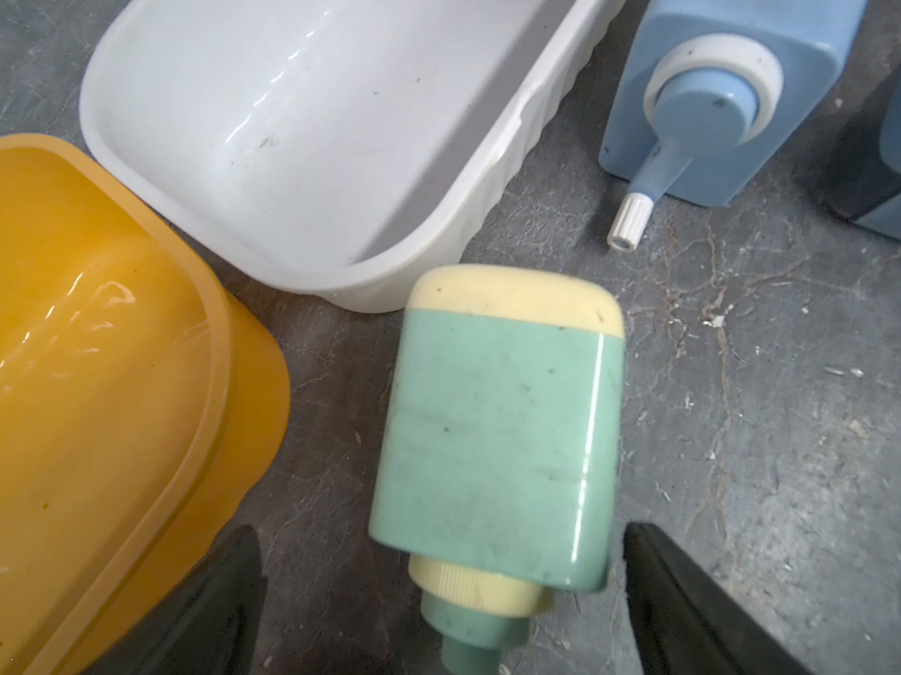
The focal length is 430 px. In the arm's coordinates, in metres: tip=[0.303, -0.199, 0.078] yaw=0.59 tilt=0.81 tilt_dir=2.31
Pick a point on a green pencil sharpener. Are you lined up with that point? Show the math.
Green pencil sharpener: pixel (500, 430)
Going straight down, the gripper lands at: (435, 553)
Gap right in the picture ≈ 0.016 m
Gap up in the picture ≈ 0.024 m
Picture right, in the arm's axes = (cos(yaw), sin(yaw)) = (cos(0.59), sin(0.59)) = (0.831, 0.556)
Picture up, in the arm's axes = (-sin(yaw), cos(yaw)) = (-0.556, 0.831)
Move = gap right · picture right + gap up · picture up = 0.016 · (0.831, 0.556) + 0.024 · (-0.556, 0.831) = (0.000, 0.029) m
Goal = tip + move = (0.303, -0.199) + (0.000, 0.029) = (0.303, -0.170) m
Length of the move = √(0.000² + 0.029²) = 0.029 m
Lined up (within 0.02 m)? 0.029 ≥ 0.02, so no
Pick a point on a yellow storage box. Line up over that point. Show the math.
Yellow storage box: pixel (224, 363)
Going straight down, the gripper lands at: (435, 553)
Gap right in the picture ≈ -0.061 m
Gap up in the picture ≈ 0.043 m
Picture right, in the arm's axes = (cos(yaw), sin(yaw)) = (cos(0.59), sin(0.59)) = (0.831, 0.556)
Picture up, in the arm's axes = (-sin(yaw), cos(yaw)) = (-0.556, 0.831)
Move = gap right · picture right + gap up · picture up = -0.061 · (0.831, 0.556) + 0.043 · (-0.556, 0.831) = (-0.075, 0.002) m
Goal = tip + move = (0.303, -0.199) + (-0.075, 0.002) = (0.228, -0.197) m
Length of the move = √((-0.075)² + 0.002²) = 0.075 m
Lined up to begin with (within 0.02 m)? 0.075 ≥ 0.02, so no
